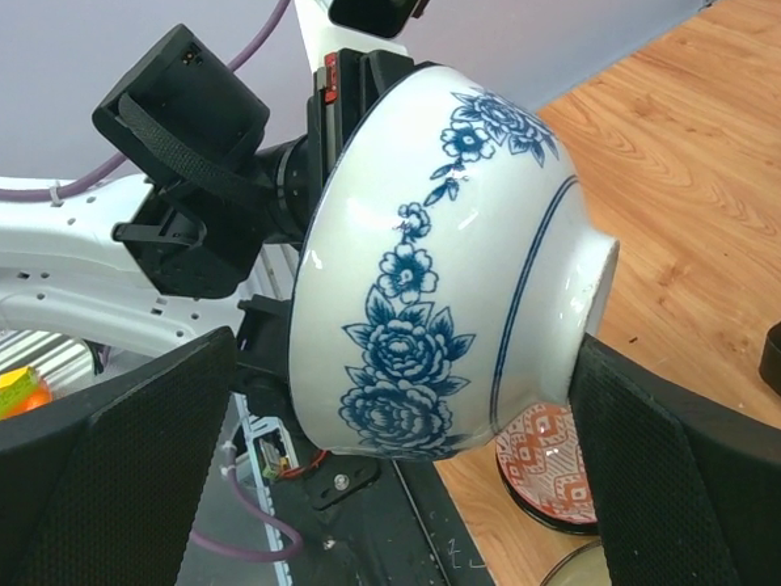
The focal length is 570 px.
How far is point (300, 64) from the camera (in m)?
0.666
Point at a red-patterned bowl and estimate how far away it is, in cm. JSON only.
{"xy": [539, 460], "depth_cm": 42.1}
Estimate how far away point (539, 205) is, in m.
0.127
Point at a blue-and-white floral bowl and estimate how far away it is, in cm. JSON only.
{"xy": [459, 265], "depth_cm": 11.8}
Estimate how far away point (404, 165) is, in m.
0.121
